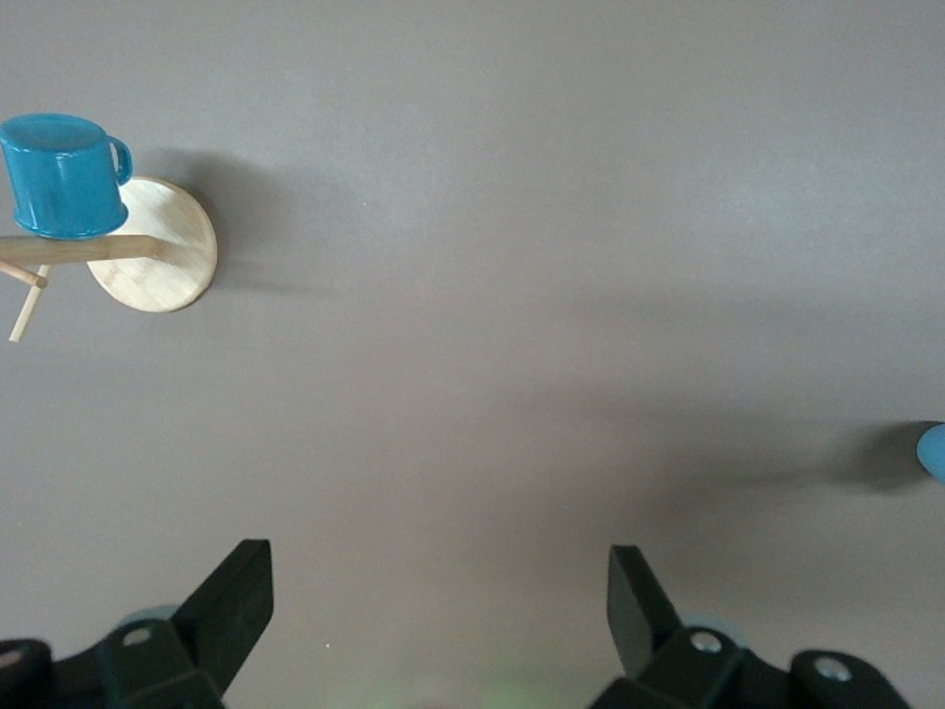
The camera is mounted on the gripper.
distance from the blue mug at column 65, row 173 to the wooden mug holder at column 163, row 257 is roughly 158 millimeters
